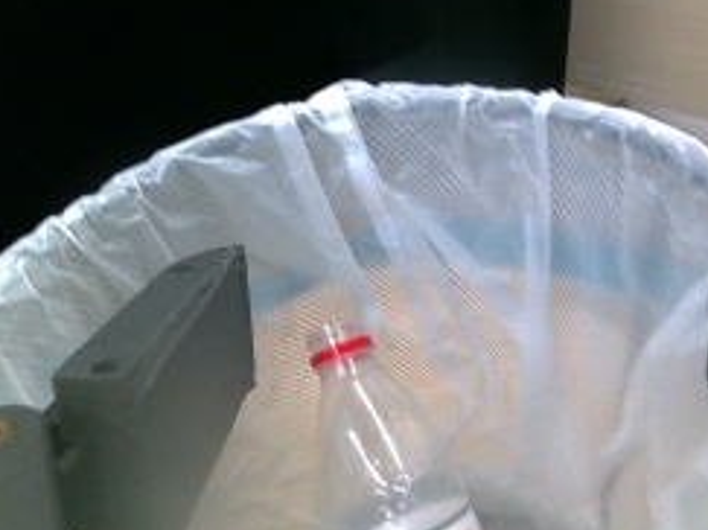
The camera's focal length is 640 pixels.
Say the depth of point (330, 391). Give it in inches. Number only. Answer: 12
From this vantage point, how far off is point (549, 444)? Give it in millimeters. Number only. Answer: 323
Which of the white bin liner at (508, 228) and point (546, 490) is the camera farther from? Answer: point (546, 490)
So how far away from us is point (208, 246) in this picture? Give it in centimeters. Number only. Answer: 27
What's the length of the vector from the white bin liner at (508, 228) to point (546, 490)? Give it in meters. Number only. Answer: 0.17
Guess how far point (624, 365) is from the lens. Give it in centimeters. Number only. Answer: 26
